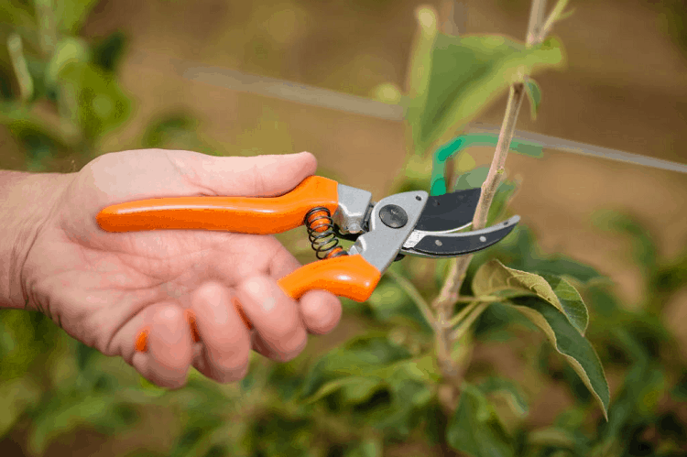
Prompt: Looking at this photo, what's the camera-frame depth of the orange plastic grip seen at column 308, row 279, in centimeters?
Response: 26.6 centimeters.

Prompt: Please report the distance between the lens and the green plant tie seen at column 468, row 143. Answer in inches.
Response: Its depth is about 12.3 inches.

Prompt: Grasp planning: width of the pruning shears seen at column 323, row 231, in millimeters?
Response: Roughly 55 millimeters.

